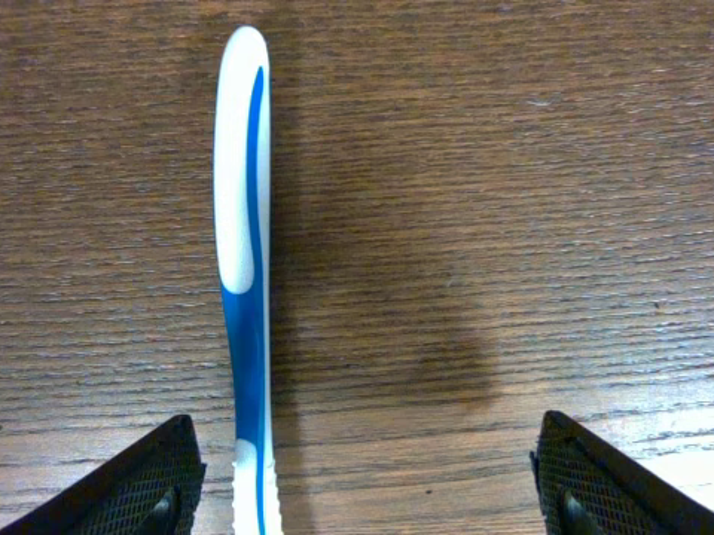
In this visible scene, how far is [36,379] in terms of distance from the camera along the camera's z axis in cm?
11.2

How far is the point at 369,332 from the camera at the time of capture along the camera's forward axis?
4.18 inches

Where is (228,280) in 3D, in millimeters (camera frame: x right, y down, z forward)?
(-25, 2, 94)

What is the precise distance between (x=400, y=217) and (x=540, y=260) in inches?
1.23

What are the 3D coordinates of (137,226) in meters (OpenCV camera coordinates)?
(-0.047, -0.009, 0.105)

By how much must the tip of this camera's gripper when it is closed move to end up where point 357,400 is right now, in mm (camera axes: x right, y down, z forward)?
(-2, -4, 14)

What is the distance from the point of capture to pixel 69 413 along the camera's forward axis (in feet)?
0.370

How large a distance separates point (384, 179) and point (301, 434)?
0.061 m

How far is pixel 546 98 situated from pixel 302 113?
50 mm

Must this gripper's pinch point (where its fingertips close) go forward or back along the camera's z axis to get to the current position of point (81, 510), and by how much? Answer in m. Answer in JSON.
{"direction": "back", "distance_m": 0.034}

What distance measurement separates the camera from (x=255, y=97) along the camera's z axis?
0.090 metres

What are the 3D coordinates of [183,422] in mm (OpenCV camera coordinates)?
(-32, 29, 91)

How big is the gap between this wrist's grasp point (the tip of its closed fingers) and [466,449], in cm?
2.8

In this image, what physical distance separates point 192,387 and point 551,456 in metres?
0.077

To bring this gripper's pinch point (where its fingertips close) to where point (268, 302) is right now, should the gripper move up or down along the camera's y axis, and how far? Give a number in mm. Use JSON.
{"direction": "up", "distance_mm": 26}

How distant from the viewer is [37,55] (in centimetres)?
10.1

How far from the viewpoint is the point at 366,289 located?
0.105m

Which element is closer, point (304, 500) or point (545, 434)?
point (545, 434)

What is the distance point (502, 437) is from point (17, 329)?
4.43 inches

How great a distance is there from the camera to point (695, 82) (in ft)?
0.311

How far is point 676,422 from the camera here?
0.348 ft

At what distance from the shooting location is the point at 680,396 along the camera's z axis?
0.105 meters

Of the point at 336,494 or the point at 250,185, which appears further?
the point at 336,494

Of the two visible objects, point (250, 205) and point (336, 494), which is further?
point (336, 494)
